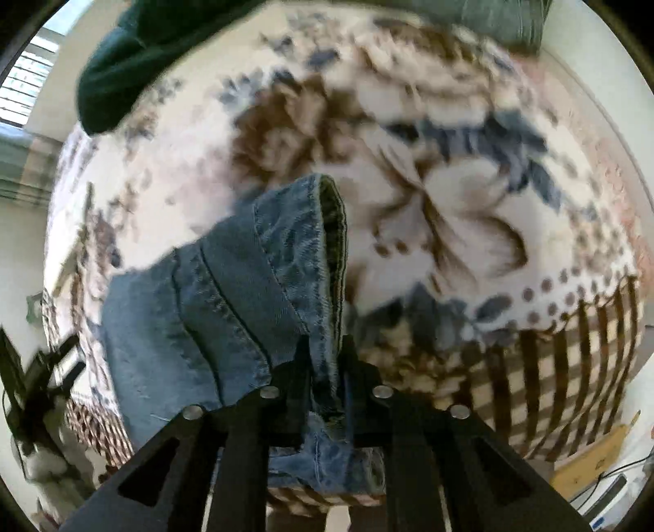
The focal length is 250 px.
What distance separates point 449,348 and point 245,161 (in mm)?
239

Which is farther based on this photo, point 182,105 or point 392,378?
point 182,105

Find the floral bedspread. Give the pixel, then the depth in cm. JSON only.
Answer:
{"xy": [450, 213], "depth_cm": 16.1}

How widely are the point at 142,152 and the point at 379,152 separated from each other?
14.63 inches

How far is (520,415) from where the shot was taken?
0.135 meters

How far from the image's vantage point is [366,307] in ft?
0.576

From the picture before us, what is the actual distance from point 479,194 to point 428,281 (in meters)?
0.078

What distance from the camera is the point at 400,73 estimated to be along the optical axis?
0.176 metres

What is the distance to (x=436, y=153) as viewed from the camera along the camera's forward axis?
0.165 metres

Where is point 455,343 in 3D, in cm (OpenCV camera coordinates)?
(9.2, 4.6, 15.6)

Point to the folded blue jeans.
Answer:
[229, 303]

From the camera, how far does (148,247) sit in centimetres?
26.0

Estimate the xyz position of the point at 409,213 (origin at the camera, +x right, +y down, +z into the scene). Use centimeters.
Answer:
(6.2, -4.6, 17.1)

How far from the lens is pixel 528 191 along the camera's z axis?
13.9 cm

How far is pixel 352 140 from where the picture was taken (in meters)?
0.187

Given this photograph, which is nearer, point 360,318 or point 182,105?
point 360,318

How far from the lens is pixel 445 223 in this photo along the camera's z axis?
0.162m

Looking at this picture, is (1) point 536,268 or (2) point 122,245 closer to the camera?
(1) point 536,268

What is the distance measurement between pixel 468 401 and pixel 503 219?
0.451ft
